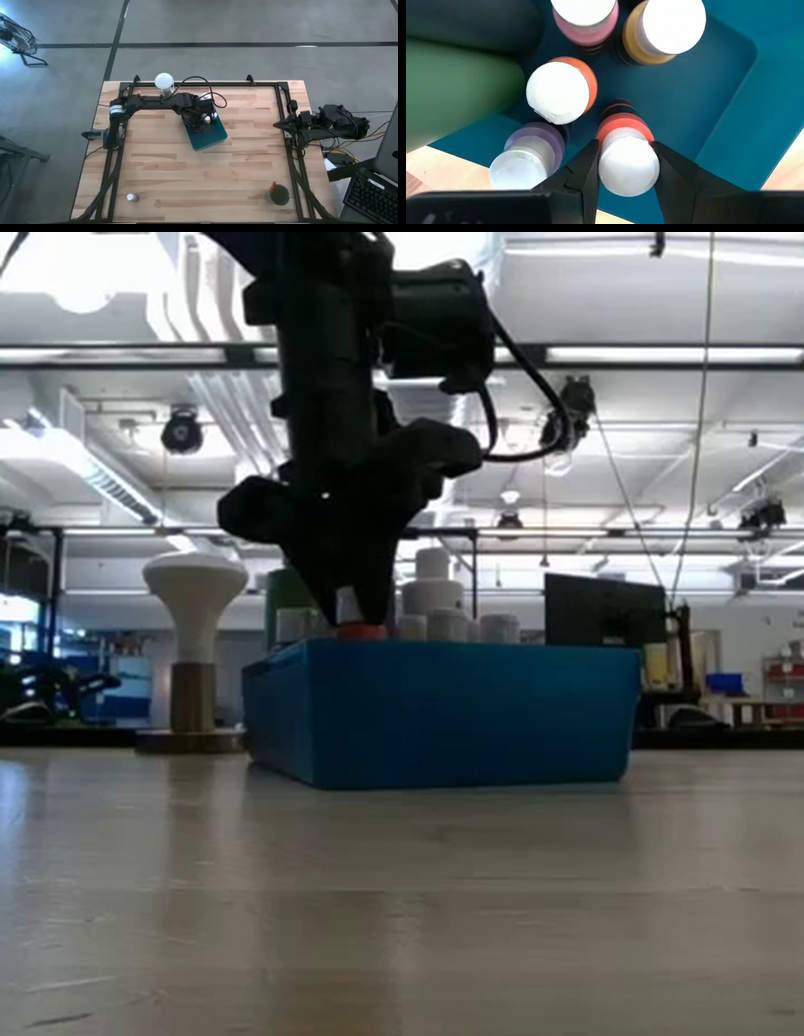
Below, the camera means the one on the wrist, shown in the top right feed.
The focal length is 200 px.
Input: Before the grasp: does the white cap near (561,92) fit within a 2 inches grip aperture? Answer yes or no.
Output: yes
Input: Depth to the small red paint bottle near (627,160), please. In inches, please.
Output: 3.5 inches
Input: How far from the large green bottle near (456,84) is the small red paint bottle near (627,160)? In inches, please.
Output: 3.0 inches
